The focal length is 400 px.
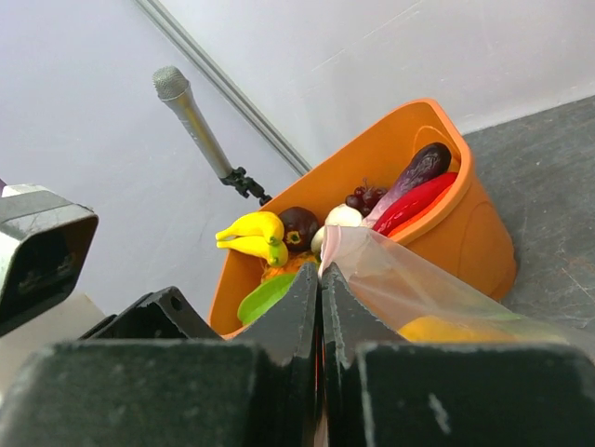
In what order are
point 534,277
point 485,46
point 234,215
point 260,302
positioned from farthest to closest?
point 234,215
point 485,46
point 260,302
point 534,277

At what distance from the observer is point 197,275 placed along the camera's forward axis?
2.951ft

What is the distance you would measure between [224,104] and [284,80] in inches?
6.83

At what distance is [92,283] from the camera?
2.563 ft

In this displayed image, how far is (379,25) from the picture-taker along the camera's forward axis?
2.215 feet

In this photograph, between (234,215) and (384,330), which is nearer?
(384,330)

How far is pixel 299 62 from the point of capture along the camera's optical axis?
83.1 cm

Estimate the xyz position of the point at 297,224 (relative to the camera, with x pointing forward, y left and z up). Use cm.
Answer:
(61.8, -0.1, -0.2)

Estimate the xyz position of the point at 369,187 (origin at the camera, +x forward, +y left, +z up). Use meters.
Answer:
(0.628, -0.115, 0.056)

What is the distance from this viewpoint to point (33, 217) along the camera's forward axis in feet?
0.477

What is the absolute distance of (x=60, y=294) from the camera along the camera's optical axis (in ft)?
0.564

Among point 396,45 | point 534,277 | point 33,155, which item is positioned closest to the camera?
point 534,277

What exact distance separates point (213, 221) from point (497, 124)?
0.620m

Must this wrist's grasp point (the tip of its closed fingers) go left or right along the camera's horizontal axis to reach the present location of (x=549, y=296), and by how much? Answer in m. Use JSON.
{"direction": "right", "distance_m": 0.256}

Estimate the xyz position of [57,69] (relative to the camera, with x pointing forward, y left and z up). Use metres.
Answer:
(0.783, 0.450, 0.290)

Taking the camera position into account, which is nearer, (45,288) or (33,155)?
(45,288)

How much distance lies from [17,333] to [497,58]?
2.267 feet

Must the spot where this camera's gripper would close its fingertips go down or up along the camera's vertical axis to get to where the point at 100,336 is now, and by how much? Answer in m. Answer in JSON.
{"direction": "down", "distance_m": 0.028}

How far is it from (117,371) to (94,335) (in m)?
0.152

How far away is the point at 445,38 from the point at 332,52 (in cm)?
22.1

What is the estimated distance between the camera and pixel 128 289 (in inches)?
32.11

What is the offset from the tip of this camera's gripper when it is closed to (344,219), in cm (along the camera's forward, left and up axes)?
(45.2, -6.3, 2.4)

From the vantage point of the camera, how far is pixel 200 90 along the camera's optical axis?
94.8 cm

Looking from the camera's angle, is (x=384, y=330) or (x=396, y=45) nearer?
(x=384, y=330)

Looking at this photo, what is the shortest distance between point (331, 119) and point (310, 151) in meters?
0.144

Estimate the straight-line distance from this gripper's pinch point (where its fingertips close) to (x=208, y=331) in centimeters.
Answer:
8.0

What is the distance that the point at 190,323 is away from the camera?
0.628 feet
